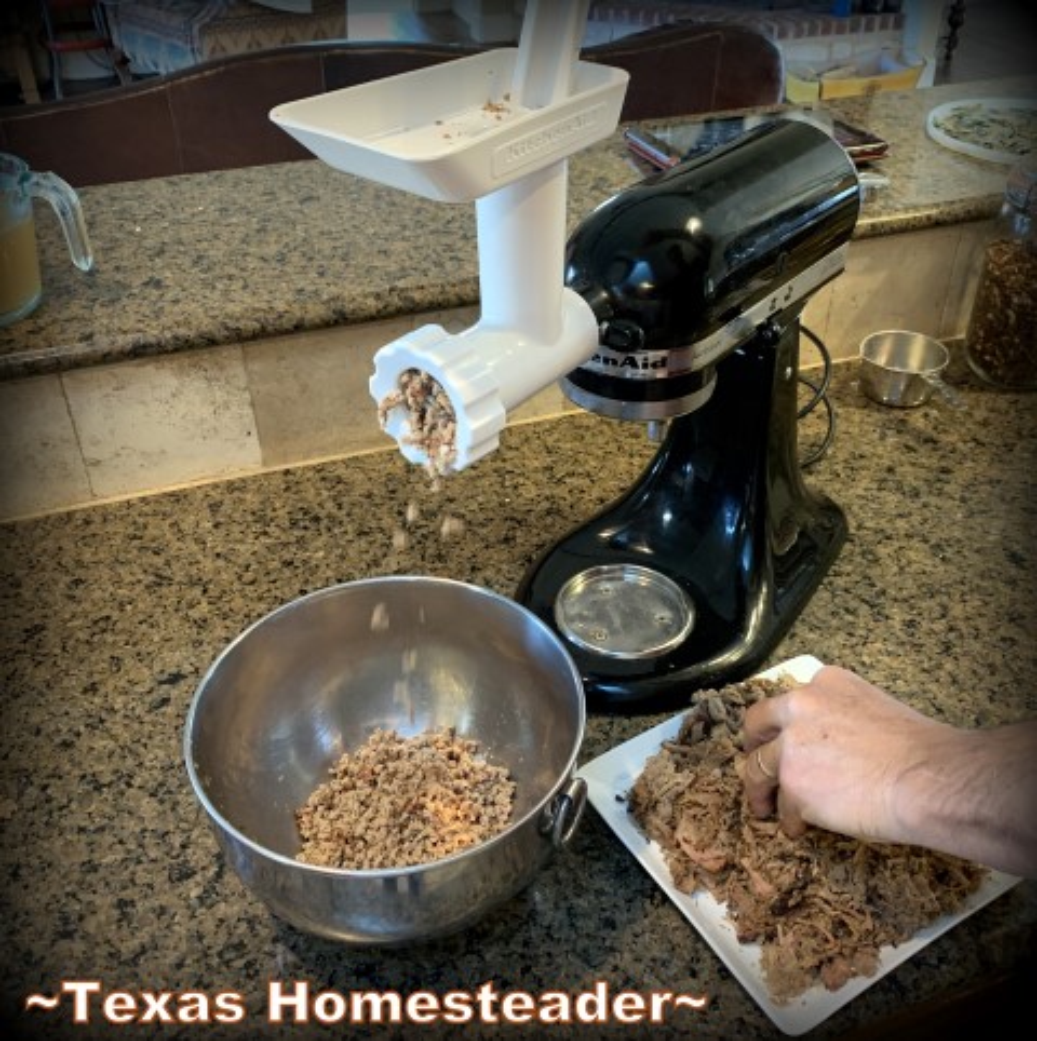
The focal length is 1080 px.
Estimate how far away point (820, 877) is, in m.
0.672
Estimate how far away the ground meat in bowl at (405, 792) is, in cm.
76.3
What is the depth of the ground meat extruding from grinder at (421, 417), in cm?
58.6
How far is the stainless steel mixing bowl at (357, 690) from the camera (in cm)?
78.6
